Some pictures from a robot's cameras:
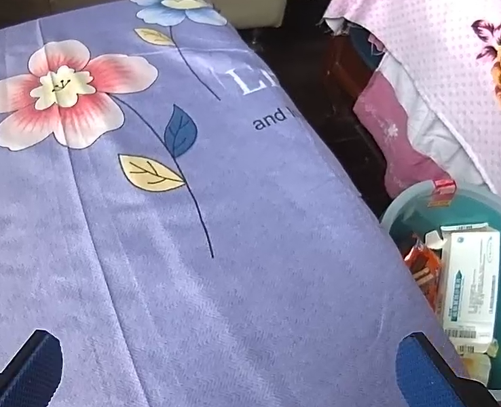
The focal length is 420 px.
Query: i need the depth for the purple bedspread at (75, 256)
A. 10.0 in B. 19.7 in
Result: A
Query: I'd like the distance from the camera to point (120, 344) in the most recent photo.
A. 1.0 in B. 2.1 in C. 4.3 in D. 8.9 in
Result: D
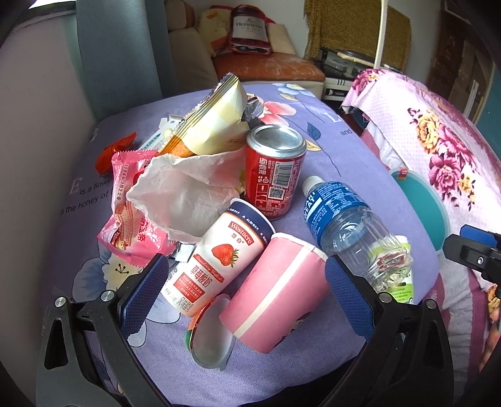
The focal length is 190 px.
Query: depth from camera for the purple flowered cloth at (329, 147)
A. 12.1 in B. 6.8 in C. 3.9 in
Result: A
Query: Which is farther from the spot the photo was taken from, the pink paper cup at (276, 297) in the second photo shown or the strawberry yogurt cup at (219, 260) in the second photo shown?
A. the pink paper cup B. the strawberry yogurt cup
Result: B
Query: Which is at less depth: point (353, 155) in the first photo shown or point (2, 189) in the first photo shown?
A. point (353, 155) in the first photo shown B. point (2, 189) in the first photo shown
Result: B
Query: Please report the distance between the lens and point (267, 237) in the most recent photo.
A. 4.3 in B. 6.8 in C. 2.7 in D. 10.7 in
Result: B
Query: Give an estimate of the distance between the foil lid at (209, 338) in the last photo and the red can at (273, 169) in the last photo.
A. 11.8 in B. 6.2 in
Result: B
